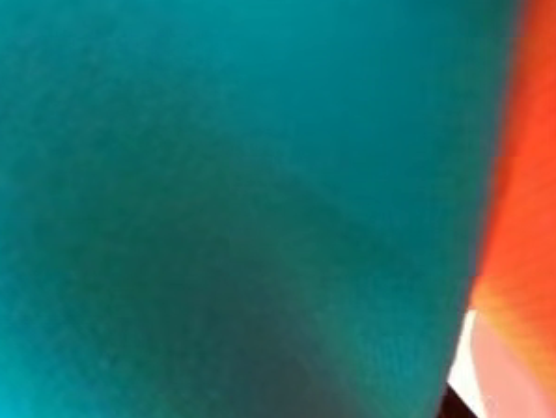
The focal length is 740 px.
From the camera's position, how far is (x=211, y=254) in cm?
5.4

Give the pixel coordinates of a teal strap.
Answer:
[155, 211]

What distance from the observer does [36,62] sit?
0.164ft

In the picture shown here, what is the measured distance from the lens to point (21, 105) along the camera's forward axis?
0.050 m

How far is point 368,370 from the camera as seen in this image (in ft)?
0.197

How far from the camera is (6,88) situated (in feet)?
0.164

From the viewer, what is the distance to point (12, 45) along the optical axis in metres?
0.050

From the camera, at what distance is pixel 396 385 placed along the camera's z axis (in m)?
0.062
